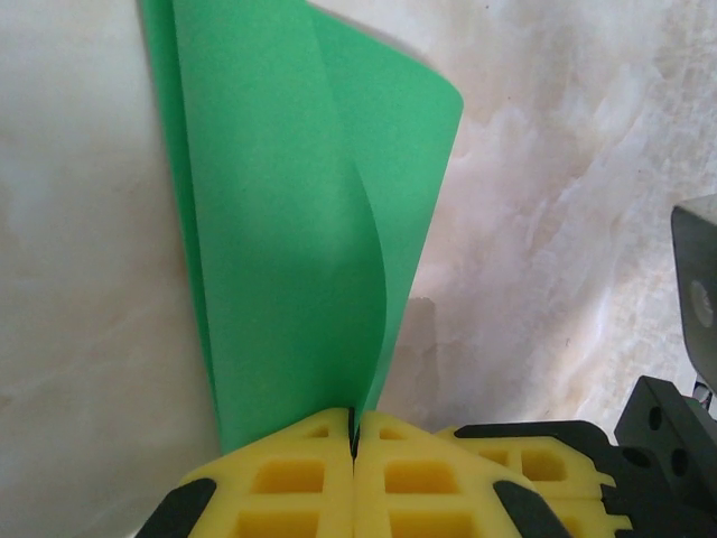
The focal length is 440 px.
<question>In three-dimensional space, how far apart are the surface at (642, 287) and the surface at (698, 341)? (in mm) Roughly is fine. Digits only.</question>
<answer>176</answer>
<question>So how far is the surface at (534, 163) from the surface at (110, 221)? (in mm) Roughly is fine. Digits only.</question>
<answer>127</answer>
<question>Looking at this photo, what's the depth of the surface at (511, 121)? (in mm) Roughly is fine. Digits only.</question>
<answer>131</answer>
<question>Can you tell if the surface at (698, 341) is more than 60 millimetres away from the camera? Yes or no?</question>
<answer>Yes.</answer>
<question>Would you say the surface at (642, 287) is behind the surface at (633, 102), depth-wise, from the camera's view? Yes or no?</question>
<answer>Yes.</answer>
<question>Farther one, the surface at (110, 221) or the surface at (534, 163)?</question>
<answer>surface at (534, 163)</answer>
<question>If I'm looking through this camera, how far away is the surface at (352, 21)? (in mm) Roughly is fine. Digits only.</question>
<answer>89</answer>
